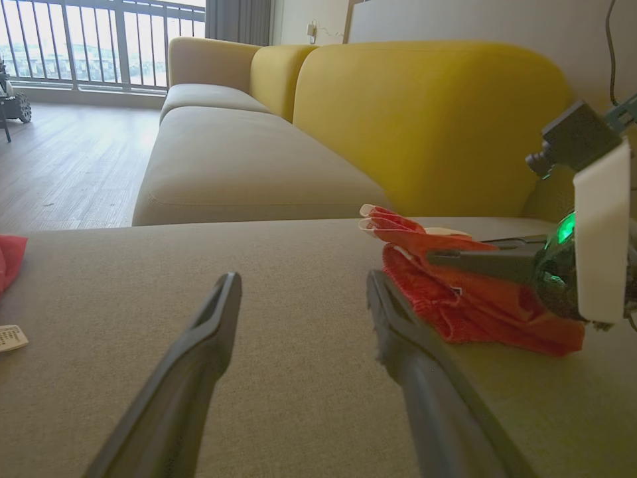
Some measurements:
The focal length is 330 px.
Operator: Distance from the garment at [461, 309] to pixel [286, 243], in centimeters? Digits only.
Robot: 20
Operator: distance camera pixel [478, 195]
Measure in centimeters. Digits only.
Robot: 76
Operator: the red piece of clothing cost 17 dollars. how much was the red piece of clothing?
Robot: 17 dollars
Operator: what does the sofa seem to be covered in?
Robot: woven fabric
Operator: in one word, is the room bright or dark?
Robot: bright
Operator: In this picture, how far from the camera is the yellow sofa at [428, 112], in centimeters? Digits only.
Robot: 72
Operator: At what distance from the camera does the garment at [461, 309] appear, in centimeters? Digits only.
Robot: 29
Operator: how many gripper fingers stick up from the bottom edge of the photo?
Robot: there are two gripper fingers sticking up from the bottom.
